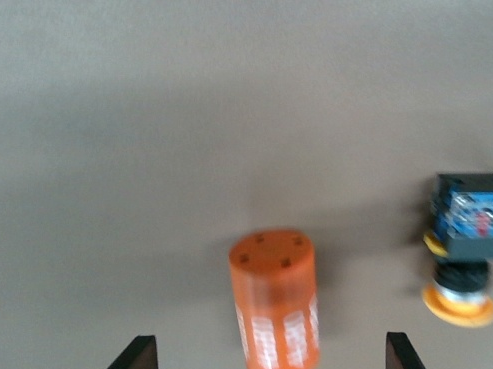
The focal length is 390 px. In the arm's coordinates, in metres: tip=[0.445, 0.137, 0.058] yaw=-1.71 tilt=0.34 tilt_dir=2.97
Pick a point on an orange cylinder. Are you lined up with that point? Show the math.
Orange cylinder: at (275, 310)
Spot straight below the gripper: (277, 296)
Error right in the image ≈ -0.002 m
Error up in the image ≈ -0.008 m
Image right, in the arm's axes = (cos(yaw), sin(yaw)) = (cos(-1.71), sin(-1.71)) = (-0.139, -0.990)
Image up, in the arm's axes = (-sin(yaw), cos(yaw)) = (0.990, -0.139)
Move = error right × image right + error up × image up = -0.002 × (-0.139, -0.990) + (-0.008) × (0.990, -0.139) = (-0.008, 0.003) m
Goal = tip + move = (0.445, 0.137) + (-0.008, 0.003) = (0.437, 0.140) m
Length of the move = √((-0.008)² + 0.003²) = 0.009 m
Lined up (within 0.02 m)? 0.009 < 0.02, so yes
